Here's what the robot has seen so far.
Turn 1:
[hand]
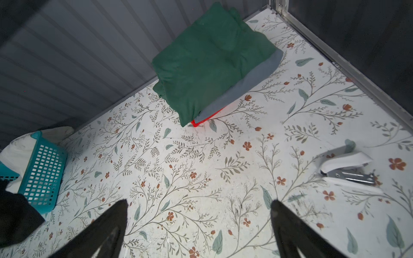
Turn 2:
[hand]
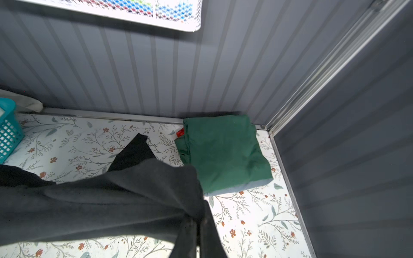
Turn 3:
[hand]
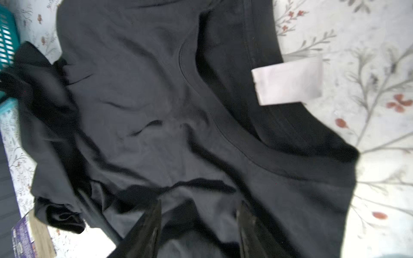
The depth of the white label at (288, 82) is 4.9 in.
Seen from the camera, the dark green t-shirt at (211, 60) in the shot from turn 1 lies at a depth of 11.3 in.
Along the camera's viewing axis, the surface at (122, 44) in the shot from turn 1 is 16.6 in out.
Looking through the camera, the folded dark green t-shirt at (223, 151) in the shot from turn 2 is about 16.1 in away.
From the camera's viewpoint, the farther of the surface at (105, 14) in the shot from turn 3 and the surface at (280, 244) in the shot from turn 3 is the surface at (105, 14) in the shot from turn 3.
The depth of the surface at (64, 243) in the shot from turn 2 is 12.5 in.
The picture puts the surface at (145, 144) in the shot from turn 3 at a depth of 7.5 in.
